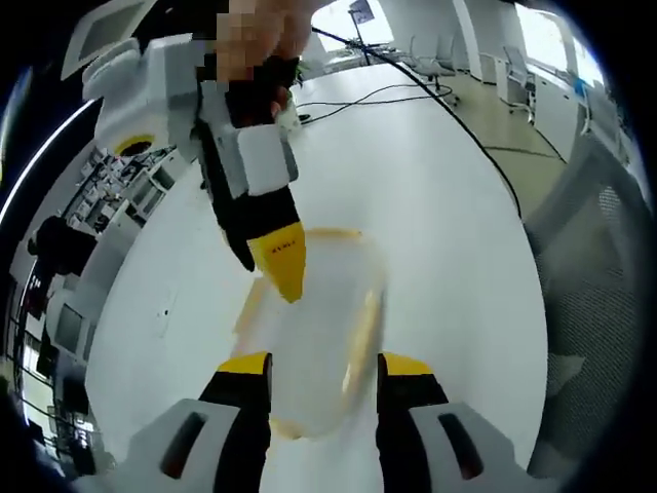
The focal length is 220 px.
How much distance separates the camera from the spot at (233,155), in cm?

about 8.1 cm

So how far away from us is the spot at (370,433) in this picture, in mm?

about 146 mm

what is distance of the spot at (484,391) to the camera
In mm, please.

about 129 mm

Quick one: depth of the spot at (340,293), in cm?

about 24.3 cm

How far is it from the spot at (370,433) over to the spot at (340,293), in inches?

about 6.2 in

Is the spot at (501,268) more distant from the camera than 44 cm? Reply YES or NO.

NO

